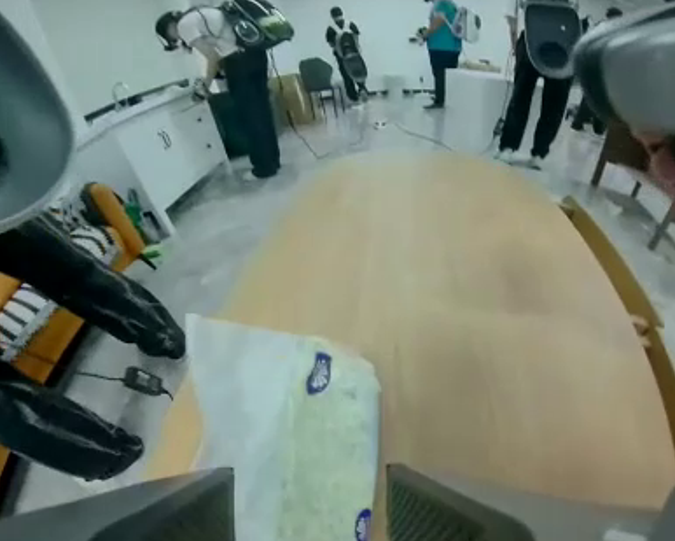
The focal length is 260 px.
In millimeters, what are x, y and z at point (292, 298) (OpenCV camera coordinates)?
(-49, 30, 291)

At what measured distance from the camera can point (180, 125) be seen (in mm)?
1572

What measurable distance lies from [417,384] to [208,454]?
0.18m

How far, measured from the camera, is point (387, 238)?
1.174ft

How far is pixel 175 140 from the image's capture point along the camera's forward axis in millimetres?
1535

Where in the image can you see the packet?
[301, 440]

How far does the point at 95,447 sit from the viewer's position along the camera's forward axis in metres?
0.40

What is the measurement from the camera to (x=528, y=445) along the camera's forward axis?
0.485ft

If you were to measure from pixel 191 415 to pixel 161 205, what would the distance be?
166.2 cm

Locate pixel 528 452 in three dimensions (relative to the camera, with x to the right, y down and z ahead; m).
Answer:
(0.146, 0.123, 0.144)

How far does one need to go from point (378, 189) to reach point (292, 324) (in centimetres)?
31.4

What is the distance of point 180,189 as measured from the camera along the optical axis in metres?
1.61

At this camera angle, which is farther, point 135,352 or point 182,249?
point 182,249

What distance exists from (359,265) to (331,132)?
9.390 ft

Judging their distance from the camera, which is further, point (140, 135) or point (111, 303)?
point (140, 135)

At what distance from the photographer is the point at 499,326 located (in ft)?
0.77

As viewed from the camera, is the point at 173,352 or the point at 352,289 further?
the point at 173,352

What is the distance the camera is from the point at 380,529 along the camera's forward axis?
0.12 metres
